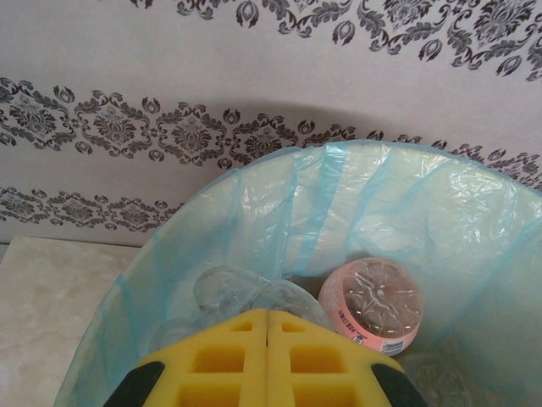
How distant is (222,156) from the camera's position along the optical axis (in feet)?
0.963

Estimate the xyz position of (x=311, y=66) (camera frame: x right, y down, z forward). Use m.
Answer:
(0.031, -0.093, 0.222)

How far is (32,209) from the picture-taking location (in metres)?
0.354

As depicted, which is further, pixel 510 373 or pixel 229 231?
pixel 510 373

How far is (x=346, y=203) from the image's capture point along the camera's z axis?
18.5cm

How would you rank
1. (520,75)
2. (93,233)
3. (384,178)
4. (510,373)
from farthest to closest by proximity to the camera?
(93,233) > (520,75) > (510,373) > (384,178)

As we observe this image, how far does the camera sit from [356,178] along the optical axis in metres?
0.174

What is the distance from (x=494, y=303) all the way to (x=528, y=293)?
0.023m

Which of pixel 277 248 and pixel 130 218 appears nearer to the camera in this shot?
pixel 277 248

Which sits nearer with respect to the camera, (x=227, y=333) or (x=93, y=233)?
(x=227, y=333)

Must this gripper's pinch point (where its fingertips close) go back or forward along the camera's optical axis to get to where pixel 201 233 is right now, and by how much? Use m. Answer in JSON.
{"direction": "forward", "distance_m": 0.048}

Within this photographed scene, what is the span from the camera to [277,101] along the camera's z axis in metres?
0.245

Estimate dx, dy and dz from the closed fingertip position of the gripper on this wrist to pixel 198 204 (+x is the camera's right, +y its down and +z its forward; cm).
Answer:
(-2.7, -3.5, 3.9)

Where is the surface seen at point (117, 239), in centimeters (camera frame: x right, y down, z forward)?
(-18.4, 4.1, 41.3)

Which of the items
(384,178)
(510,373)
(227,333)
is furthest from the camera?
(510,373)

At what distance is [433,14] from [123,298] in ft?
0.728

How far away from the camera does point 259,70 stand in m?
0.224

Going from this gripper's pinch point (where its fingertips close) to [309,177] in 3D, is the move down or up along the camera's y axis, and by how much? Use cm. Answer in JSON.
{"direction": "up", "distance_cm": 4.8}

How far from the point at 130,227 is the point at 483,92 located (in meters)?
0.367

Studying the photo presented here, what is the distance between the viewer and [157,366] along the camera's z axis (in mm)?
62

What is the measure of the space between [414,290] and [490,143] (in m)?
0.159

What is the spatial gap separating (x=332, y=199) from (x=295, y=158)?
1.64 inches

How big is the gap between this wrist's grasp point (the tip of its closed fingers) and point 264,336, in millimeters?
20

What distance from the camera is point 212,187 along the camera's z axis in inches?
5.35

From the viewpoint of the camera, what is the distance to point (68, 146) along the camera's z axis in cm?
27.7

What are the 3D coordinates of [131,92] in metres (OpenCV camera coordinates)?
(-0.095, -0.080, 0.235)

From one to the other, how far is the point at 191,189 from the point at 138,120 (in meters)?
0.093
